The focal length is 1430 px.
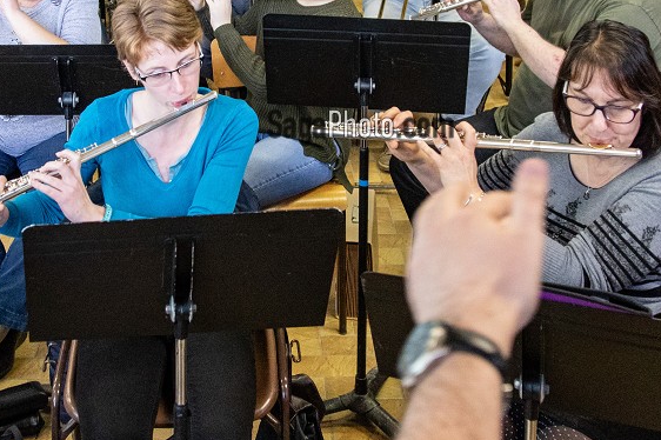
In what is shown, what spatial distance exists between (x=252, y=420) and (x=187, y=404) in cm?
20

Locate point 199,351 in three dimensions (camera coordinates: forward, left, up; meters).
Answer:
(3.08, 0.28, -0.28)

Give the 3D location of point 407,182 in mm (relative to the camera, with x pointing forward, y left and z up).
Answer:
(4346, -234, 113)

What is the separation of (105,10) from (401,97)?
399 centimetres

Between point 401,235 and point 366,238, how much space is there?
1203 millimetres

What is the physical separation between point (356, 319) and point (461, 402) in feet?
11.2

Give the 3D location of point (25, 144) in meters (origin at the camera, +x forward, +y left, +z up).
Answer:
(4.19, 0.89, 0.22)

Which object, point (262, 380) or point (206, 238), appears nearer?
point (206, 238)

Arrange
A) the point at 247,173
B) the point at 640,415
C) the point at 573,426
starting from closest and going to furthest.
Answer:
the point at 640,415 < the point at 573,426 < the point at 247,173

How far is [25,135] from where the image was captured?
419 centimetres

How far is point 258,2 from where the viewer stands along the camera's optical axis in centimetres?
475

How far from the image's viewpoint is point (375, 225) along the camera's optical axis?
16.6ft

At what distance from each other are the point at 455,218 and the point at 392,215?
4506mm

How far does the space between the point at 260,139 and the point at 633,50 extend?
1365 mm

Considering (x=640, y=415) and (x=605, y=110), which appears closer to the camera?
(x=640, y=415)

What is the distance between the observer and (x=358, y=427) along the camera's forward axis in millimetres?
3869

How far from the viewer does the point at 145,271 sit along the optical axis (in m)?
2.66

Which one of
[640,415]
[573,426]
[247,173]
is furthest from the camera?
[247,173]

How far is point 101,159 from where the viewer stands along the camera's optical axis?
3.37m

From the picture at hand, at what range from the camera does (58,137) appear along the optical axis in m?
4.20

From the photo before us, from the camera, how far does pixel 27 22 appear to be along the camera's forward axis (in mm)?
4287

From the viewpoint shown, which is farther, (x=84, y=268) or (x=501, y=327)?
(x=84, y=268)

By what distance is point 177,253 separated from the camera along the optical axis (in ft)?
8.68
